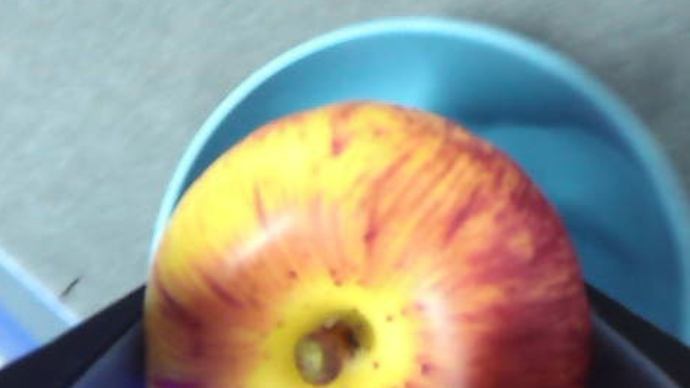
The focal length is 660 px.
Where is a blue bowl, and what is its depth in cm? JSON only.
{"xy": [496, 83], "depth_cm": 16.4}
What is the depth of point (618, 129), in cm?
14.8
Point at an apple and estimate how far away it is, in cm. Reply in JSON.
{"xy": [364, 289], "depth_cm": 8.7}
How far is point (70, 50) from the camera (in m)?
0.224
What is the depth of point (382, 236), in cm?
8.7
